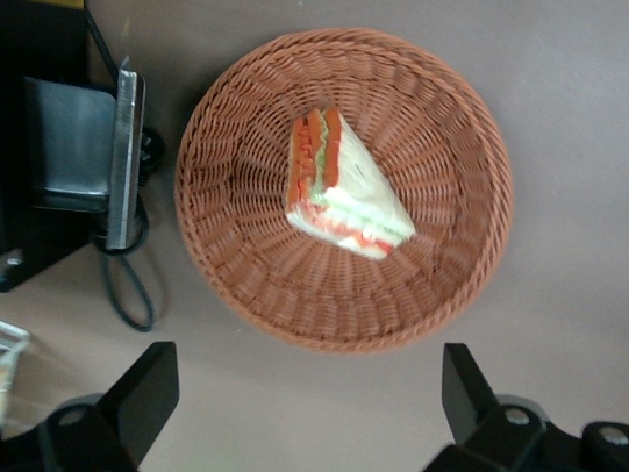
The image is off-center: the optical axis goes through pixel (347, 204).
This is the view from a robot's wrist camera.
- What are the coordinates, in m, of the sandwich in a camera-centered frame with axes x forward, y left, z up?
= 0.310, 0.003, 0.011
